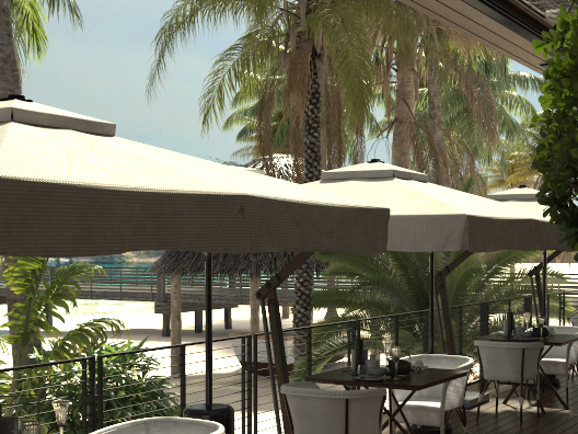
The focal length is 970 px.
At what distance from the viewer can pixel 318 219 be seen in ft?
13.3

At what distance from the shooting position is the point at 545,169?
71.0 inches

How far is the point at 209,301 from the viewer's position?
5.86 metres

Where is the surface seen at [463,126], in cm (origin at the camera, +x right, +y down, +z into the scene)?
(942, -486, 5212)

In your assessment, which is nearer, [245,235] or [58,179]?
[58,179]

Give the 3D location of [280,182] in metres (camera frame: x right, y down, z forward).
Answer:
(-0.03, -0.15, 4.43)

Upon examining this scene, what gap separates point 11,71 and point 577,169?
13.0m

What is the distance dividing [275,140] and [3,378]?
37.6 m

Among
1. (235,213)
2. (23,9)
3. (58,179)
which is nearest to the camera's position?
(58,179)

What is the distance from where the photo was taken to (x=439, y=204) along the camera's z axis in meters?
5.80

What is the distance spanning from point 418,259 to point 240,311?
46291 millimetres

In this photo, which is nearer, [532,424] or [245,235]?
[245,235]

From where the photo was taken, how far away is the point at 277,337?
751cm

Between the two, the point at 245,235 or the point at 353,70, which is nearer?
the point at 245,235

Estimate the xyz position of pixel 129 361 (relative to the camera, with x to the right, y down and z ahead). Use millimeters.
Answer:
(-2255, 2049, 13889)

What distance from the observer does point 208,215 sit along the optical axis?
3.42 m

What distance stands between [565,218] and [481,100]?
17338 mm

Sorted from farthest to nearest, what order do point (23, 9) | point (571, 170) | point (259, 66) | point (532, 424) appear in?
point (23, 9)
point (259, 66)
point (532, 424)
point (571, 170)

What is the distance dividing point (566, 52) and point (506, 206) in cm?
557

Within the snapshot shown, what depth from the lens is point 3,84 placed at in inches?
536

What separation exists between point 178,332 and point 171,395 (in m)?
14.3

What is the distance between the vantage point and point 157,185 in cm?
325

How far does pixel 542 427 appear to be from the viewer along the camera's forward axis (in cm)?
882
